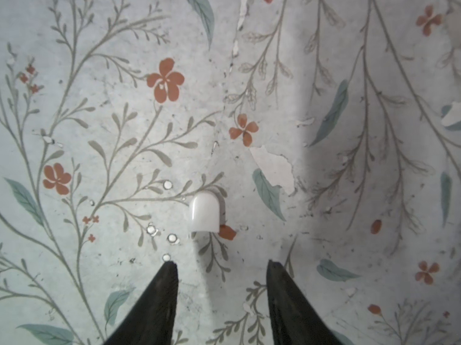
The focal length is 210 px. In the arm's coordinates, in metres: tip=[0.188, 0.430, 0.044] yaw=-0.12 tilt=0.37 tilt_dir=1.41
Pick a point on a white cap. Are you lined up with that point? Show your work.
White cap: pixel (206, 213)
Where the gripper would land: (222, 249)
Gap right in the picture ~ -0.009 m
Gap up in the picture ~ 0.021 m
Picture right, in the arm's axes = (cos(yaw), sin(yaw)) = (cos(-0.12), sin(-0.12)) = (0.993, -0.120)
Picture up, in the arm's axes = (-sin(yaw), cos(yaw)) = (0.120, 0.993)
Move = gap right * picture right + gap up * picture up = -0.009 * (0.993, -0.120) + 0.021 * (0.120, 0.993) = (-0.006, 0.022) m
Goal = tip + move = (0.188, 0.430) + (-0.006, 0.022) = (0.182, 0.452) m
Distance to move = sqrt((-0.006)**2 + 0.022**2) = 0.023 m
Lined up (within 0.02 m)? 0.023 >= 0.02, so no
